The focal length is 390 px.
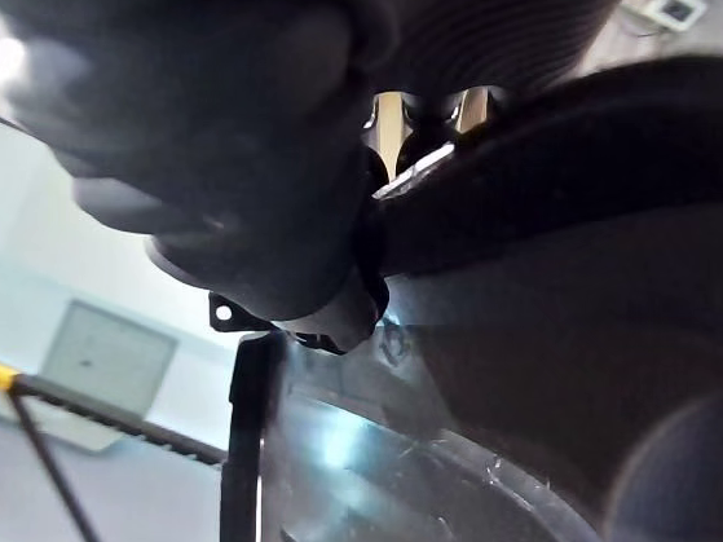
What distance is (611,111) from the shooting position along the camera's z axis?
0.070 m

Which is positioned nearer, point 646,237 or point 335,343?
point 646,237

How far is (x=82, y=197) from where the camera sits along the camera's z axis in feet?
0.190

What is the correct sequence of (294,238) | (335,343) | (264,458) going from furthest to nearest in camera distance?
1. (264,458)
2. (335,343)
3. (294,238)

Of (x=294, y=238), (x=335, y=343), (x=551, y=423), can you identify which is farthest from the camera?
(x=335, y=343)

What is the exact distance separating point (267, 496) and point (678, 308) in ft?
0.568

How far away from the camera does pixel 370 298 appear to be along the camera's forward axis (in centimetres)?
10.0

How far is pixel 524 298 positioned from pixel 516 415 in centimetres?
3.0

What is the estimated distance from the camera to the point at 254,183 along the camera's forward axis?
5.3 centimetres

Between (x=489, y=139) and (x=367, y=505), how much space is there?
118 millimetres

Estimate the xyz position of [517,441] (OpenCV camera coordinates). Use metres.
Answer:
(0.040, 0.043, 0.097)

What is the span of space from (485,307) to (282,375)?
0.359ft

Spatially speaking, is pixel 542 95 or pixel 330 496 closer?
pixel 542 95

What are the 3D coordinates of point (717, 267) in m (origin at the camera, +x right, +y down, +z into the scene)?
(0.062, -0.001, 0.069)

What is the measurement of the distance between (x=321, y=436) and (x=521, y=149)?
126 mm

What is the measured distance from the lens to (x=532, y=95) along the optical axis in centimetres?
7.3

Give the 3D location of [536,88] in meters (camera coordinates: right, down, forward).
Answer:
(0.030, -0.032, 0.071)

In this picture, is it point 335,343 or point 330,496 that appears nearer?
point 335,343

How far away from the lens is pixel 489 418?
4.00 inches

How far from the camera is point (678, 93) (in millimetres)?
68

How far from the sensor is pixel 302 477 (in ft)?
0.523

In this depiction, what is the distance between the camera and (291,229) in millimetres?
65
